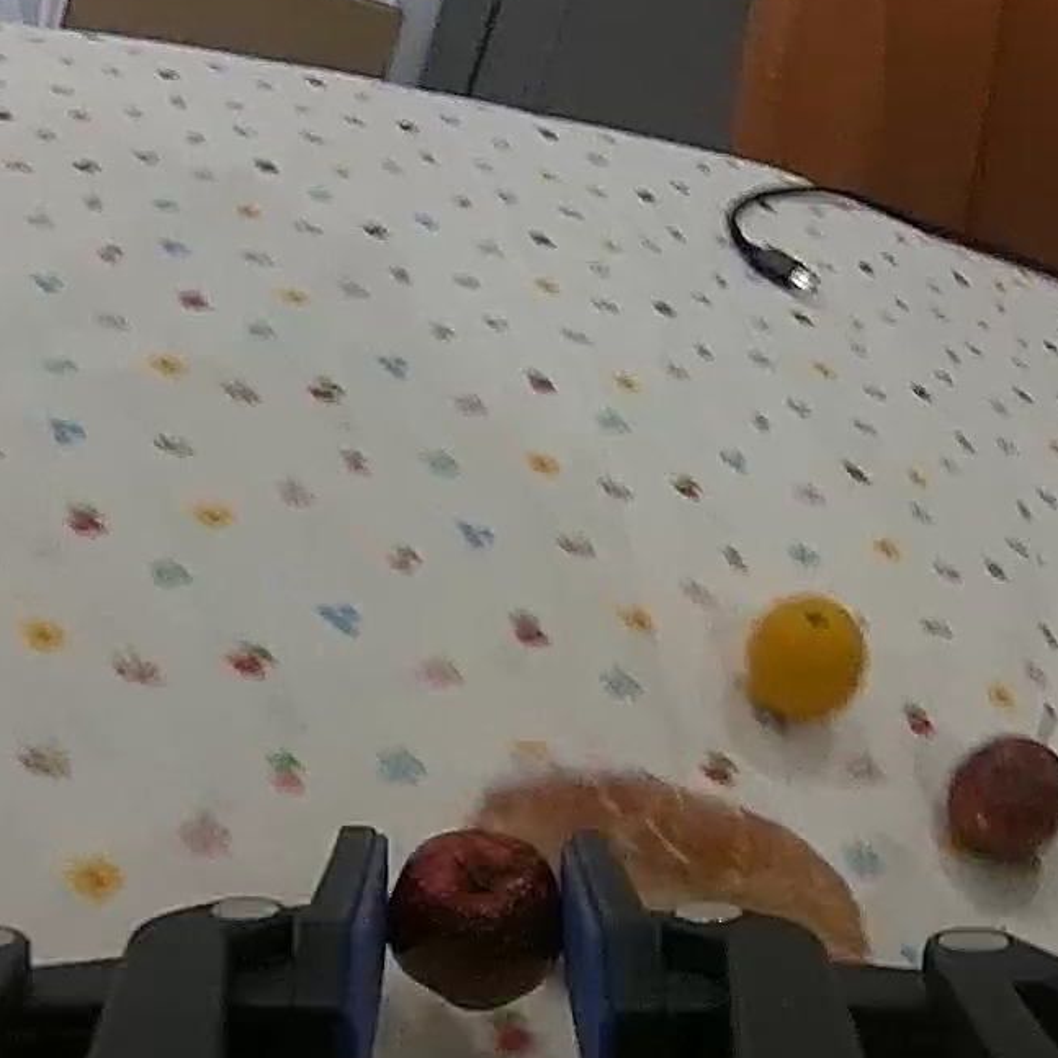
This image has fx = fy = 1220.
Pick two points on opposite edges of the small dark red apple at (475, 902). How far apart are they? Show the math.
Actual size ≈ 2.2 cm
Opposite edges: (475, 829), (475, 1009)
Apparent size = 1009 − 829 = 180 px
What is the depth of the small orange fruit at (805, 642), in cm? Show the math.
Actual size ≈ 2.6 cm
Opposite edges: (805, 594), (805, 721)
Apparent size = 721 − 594 = 127 px
Distance = focal length × actual size ÷ apparent size = 1220 × 2.6 ÷ 127 = 25.0 cm
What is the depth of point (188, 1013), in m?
0.08
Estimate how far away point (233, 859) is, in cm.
18.4
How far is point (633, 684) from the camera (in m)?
0.24
